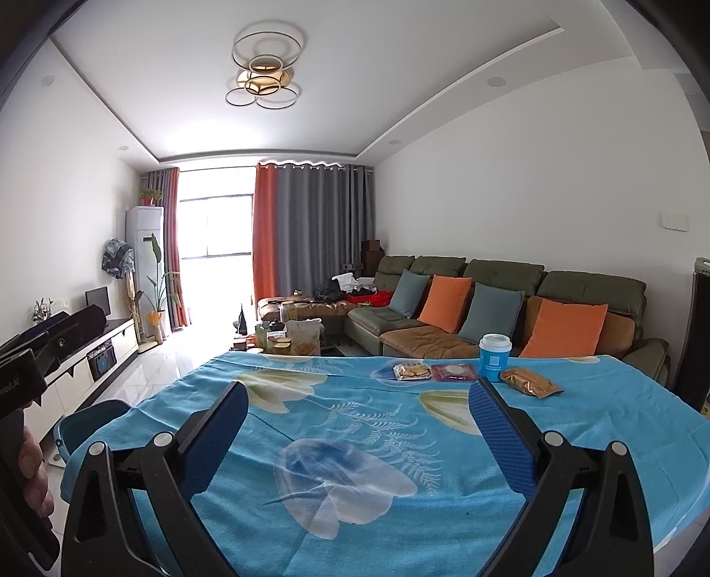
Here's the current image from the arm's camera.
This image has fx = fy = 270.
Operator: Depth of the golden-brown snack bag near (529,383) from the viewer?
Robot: About 0.372 m.
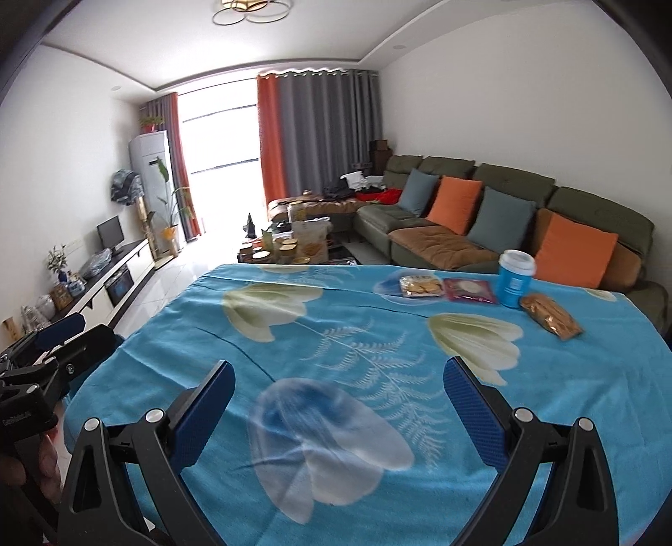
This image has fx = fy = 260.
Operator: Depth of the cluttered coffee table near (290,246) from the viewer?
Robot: About 1.096 m.
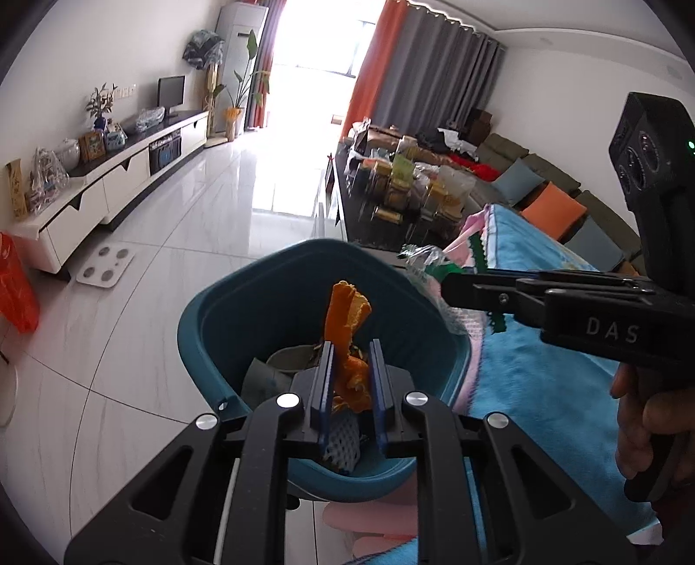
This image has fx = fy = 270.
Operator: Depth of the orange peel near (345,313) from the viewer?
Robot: About 0.128 m.
